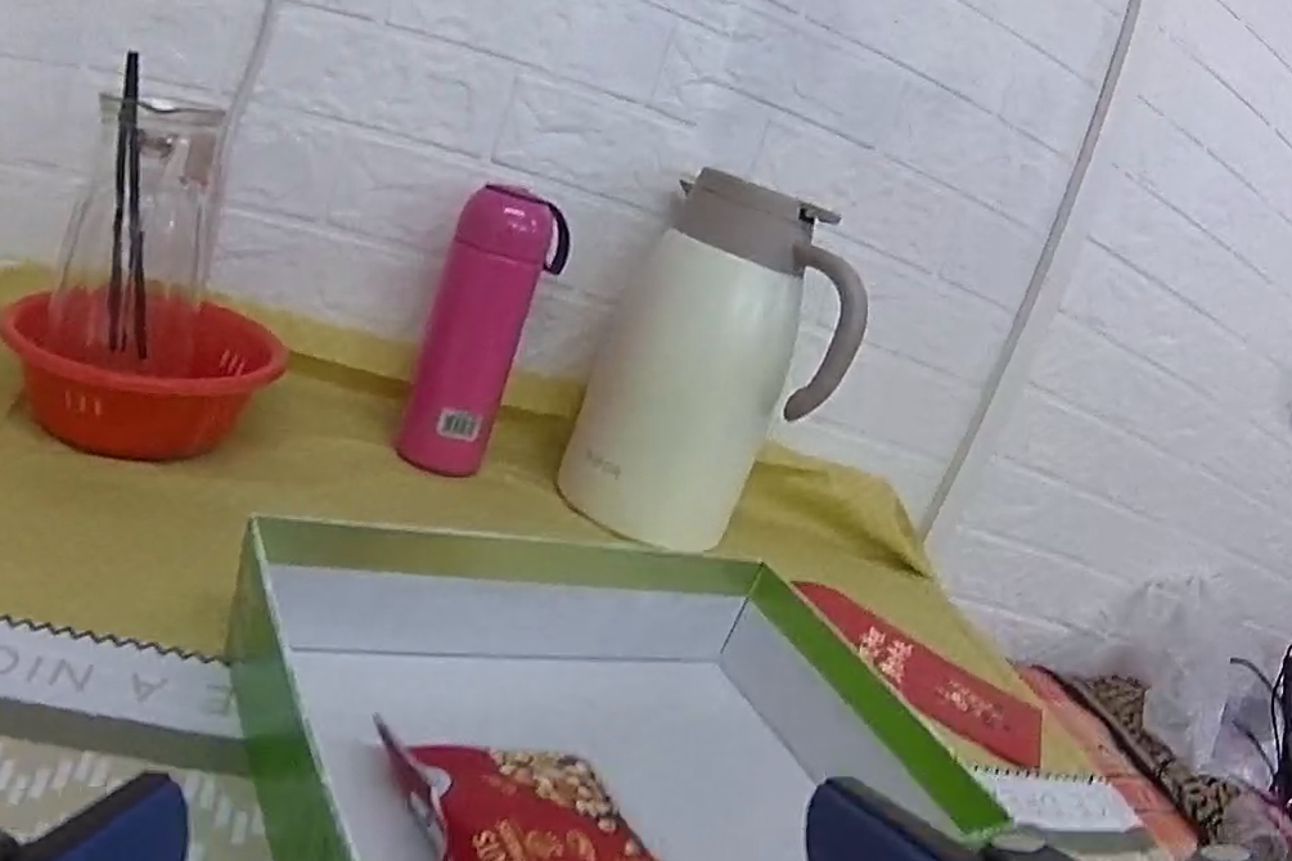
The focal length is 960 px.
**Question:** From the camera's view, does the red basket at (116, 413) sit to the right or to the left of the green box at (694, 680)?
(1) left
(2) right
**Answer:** 1

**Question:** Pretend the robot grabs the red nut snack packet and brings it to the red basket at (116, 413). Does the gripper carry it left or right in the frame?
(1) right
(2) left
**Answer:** 2

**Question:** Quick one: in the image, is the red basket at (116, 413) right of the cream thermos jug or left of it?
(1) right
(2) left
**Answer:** 2

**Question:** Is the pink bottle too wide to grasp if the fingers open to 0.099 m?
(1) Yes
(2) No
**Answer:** 2

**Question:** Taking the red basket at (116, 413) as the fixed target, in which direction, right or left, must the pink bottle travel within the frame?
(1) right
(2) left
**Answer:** 2

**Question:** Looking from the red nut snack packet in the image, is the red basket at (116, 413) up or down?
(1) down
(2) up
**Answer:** 2

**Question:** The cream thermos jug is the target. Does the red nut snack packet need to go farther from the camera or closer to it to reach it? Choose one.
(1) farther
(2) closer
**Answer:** 1

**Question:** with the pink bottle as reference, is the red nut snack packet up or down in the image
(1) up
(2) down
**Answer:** 2

